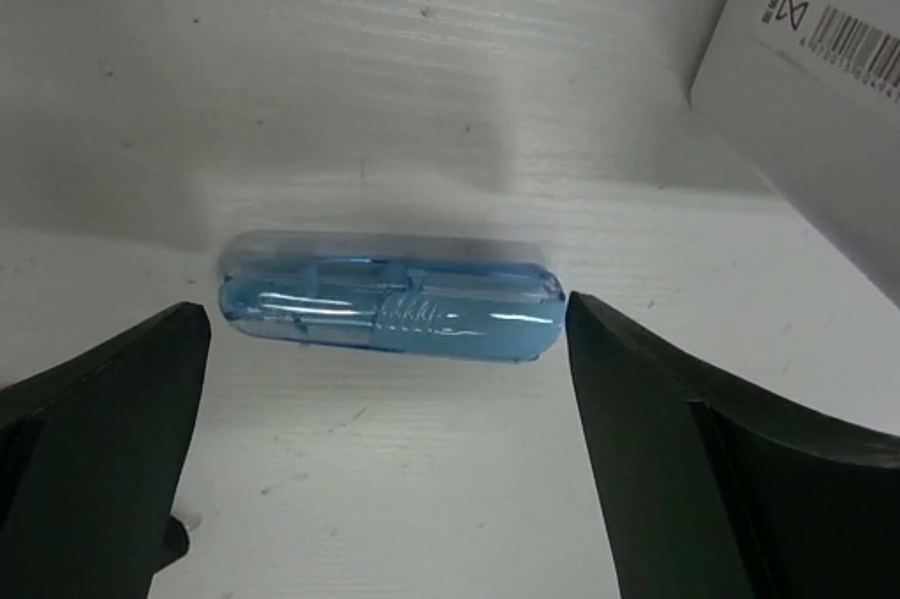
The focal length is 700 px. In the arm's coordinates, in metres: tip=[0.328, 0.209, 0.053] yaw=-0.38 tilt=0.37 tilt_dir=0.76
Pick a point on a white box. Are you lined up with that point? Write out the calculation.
White box: at (835, 80)
Spot straight below the gripper: (373, 256)
Offset right in the picture ~ 0.076 m
Offset up in the picture ~ 0.053 m
Picture right, in the arm's axes = (cos(yaw), sin(yaw)) = (cos(-0.38), sin(-0.38)) = (0.929, -0.371)
Picture up, in the arm's axes = (-sin(yaw), cos(yaw)) = (0.371, 0.929)
Move = offset right * picture right + offset up * picture up = 0.076 * (0.929, -0.371) + 0.053 * (0.371, 0.929) = (0.090, 0.021) m
Goal = tip + move = (0.328, 0.209) + (0.090, 0.021) = (0.418, 0.230) m
Distance to move = sqrt(0.090**2 + 0.021**2) = 0.092 m
Lined up (within 0.02 m)? 0.092 >= 0.02, so no
